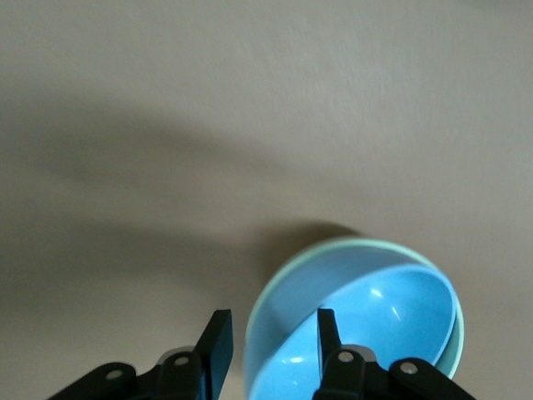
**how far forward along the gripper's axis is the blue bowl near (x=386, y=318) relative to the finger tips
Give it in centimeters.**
8.7 centimetres

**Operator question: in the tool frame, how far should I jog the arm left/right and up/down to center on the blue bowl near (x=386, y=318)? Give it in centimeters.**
Right by 7.4 centimetres / down by 3.4 centimetres

